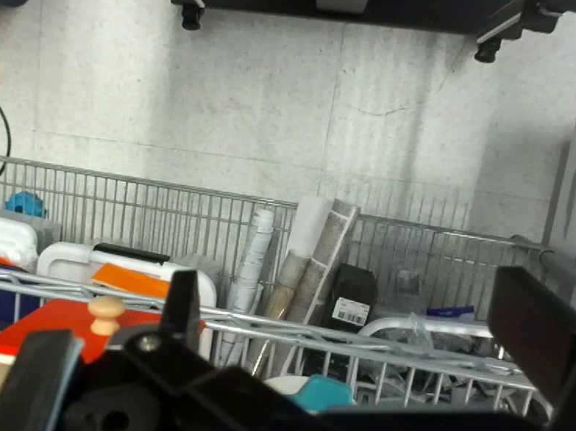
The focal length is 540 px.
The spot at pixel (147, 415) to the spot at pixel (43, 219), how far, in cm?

105.8

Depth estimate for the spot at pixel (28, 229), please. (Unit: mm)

832

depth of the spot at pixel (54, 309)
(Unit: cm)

35.8

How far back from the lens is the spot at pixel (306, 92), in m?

1.064

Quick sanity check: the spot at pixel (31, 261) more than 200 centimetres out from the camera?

no

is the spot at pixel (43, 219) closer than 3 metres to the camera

yes

